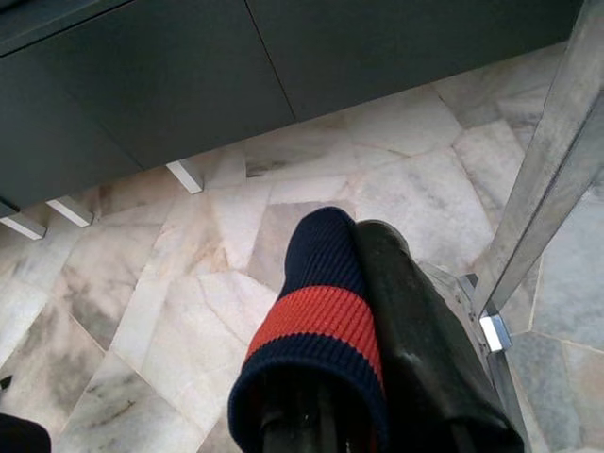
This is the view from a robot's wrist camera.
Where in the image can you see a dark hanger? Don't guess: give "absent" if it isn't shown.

absent

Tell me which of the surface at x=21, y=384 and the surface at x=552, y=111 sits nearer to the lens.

It's the surface at x=552, y=111.

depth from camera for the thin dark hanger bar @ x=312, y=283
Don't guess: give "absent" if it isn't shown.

absent

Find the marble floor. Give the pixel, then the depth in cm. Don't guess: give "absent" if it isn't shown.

x=170, y=282, 96.0 centimeters

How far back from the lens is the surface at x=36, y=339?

Looks like 101.2 centimeters.

